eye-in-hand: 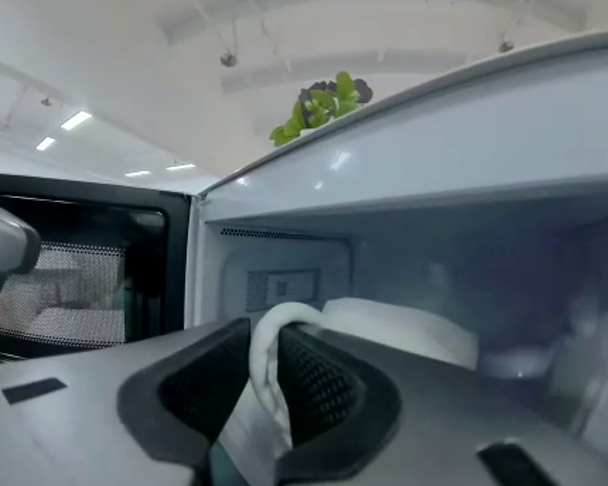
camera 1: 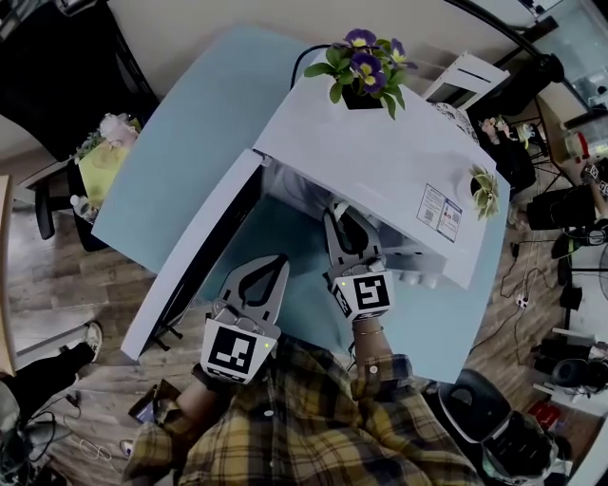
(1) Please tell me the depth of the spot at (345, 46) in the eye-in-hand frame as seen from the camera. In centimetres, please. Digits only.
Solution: 226.8
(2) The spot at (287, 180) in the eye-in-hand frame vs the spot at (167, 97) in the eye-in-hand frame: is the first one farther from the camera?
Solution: no
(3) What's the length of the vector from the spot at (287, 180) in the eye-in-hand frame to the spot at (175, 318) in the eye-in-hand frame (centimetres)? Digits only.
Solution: 18.4
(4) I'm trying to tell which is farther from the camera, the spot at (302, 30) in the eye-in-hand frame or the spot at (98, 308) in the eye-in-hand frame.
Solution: spot at (302, 30) in the eye-in-hand frame
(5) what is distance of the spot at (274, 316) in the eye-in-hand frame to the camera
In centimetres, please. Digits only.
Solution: 10.5
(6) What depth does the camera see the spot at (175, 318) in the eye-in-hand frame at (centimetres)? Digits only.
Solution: 18.8
